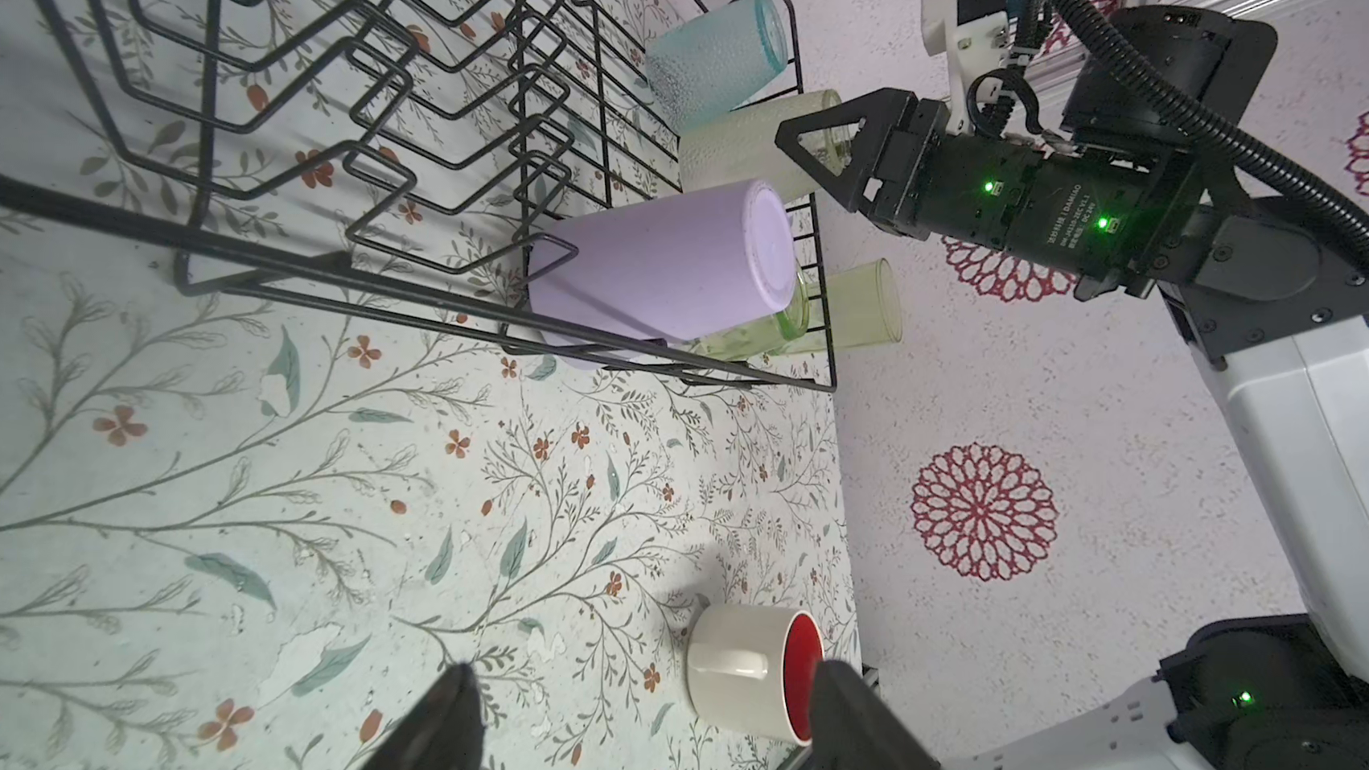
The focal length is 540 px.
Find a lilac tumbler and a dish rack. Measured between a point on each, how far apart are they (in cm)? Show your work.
Lilac tumbler: pixel (680, 269), depth ≈ 25.7 cm
Dish rack: pixel (438, 37), depth ≈ 31.1 cm
Gap in the image plane ≈ 19.1 cm
Depth gap = 31.1 − 25.7 = 5.4 cm
Total distance = √(gap in the image plane² + depth gap²) = √(19.1² + 5.4²) = 19.8 cm
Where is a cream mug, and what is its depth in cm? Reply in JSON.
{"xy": [755, 647], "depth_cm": 37.7}
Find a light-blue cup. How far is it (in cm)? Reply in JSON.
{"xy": [723, 54], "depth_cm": 41.5}
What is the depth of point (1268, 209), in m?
0.255
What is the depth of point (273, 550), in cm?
21.1
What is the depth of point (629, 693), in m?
0.359
